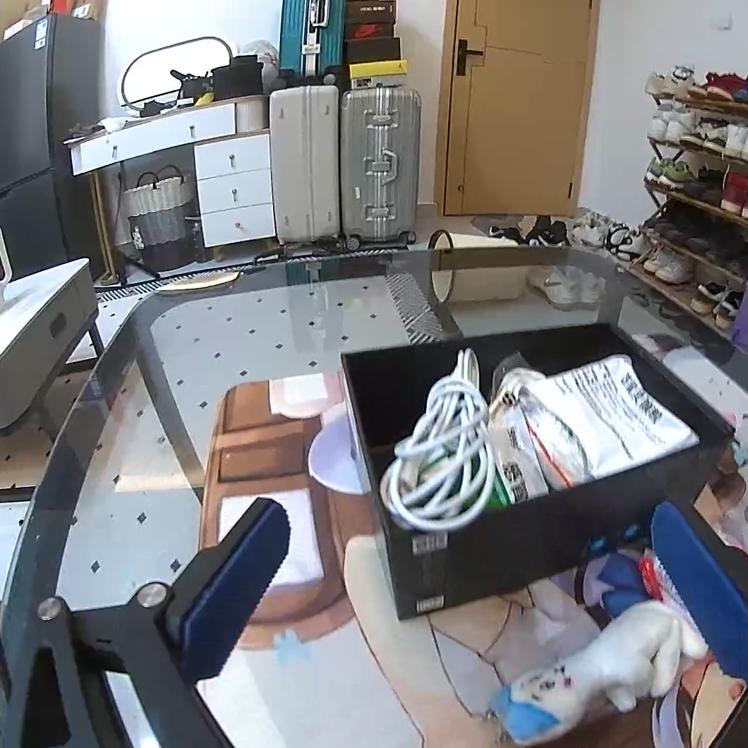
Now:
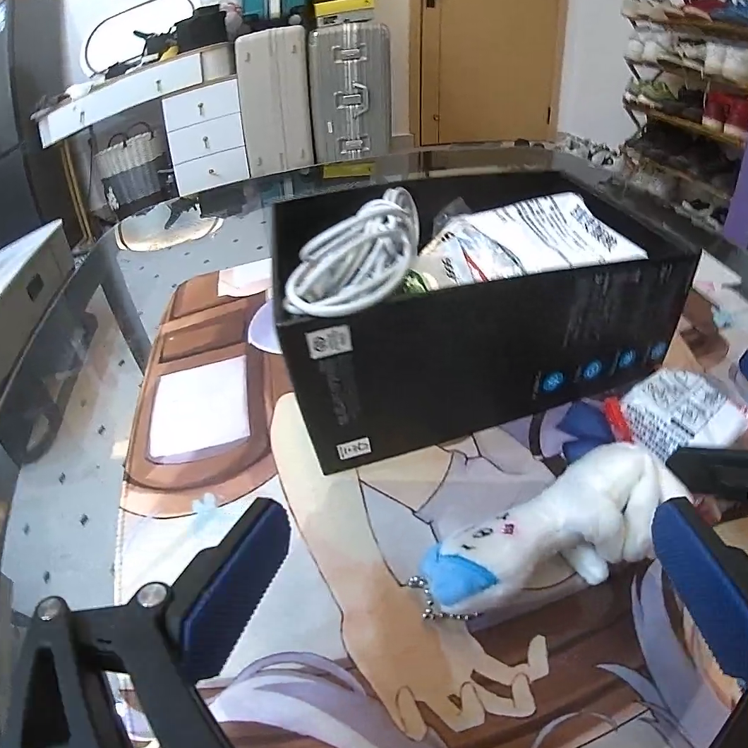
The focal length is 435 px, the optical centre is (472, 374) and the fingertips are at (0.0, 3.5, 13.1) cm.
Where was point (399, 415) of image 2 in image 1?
[470, 579]
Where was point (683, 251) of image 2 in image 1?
[722, 429]
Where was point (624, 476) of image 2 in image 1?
[655, 637]
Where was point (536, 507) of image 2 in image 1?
[587, 662]
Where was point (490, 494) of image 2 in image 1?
[542, 639]
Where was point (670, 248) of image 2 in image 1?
[710, 424]
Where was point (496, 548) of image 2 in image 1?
[558, 698]
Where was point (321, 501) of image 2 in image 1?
[398, 644]
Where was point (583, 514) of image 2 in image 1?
[623, 668]
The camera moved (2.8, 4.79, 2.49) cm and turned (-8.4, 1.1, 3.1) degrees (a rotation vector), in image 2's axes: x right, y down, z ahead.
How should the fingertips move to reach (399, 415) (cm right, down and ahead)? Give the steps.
Same point in image 1: (470, 579)
Lens distortion: too large to triangulate
Depth by eye ≈ 15.9 cm
Right of the camera = (x - centre x) · depth / focal length = (399 - 472) · 15.9 / 435 = -2.7 cm
Down from the camera = (y - centre y) · depth / focal length = (415 - 374) · 15.9 / 435 = 1.5 cm
Offset = (right, down, depth) - fingertips = (-2.7, 1.5, 15.9) - (0.0, 3.5, 13.1) = (-2.7, -2.0, 2.8) cm
Between the fingers? no
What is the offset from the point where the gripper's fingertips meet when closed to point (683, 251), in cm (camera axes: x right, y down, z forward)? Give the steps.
Same point in image 1: (722, 429)
Lens distortion: too large to triangulate
Depth by eye ≈ 17.7 cm
Right of the camera ≈ 9.7 cm
Down from the camera ≈ -5.7 cm
Offset = (right, down, depth) - fingertips = (9.7, -5.7, 17.7) - (0.0, 3.5, 13.1) = (9.7, -9.2, 4.6) cm
Between the fingers? no
